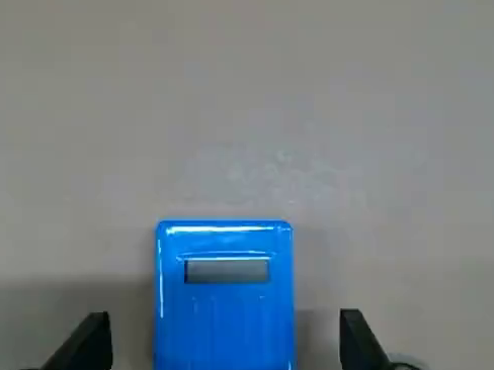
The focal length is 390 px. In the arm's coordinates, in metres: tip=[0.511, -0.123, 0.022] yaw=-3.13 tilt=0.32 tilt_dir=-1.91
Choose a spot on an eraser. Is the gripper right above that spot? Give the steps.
Eraser: pixel (224, 311)
Where the gripper would land: (228, 313)
Gap right in the picture ≈ -0.002 m
Gap up in the picture ≈ 0.003 m
Picture right, in the arm's axes = (cos(yaw), sin(yaw)) = (cos(-3.13), sin(-3.13)) = (-1.000, -0.012)
Picture up, in the arm's axes = (-sin(yaw), cos(yaw)) = (0.012, -1.000)
Move = gap right · picture right + gap up · picture up = -0.002 · (-1.000, -0.012) + 0.003 · (0.012, -1.000) = (0.002, -0.003) m
New position = tip + move = (0.511, -0.123) + (0.002, -0.003) = (0.513, -0.126) m
Length of the move = √(0.002² + (-0.003)²) = 0.004 m
Lined up (within 0.02 m)? 0.004 < 0.02, so yes
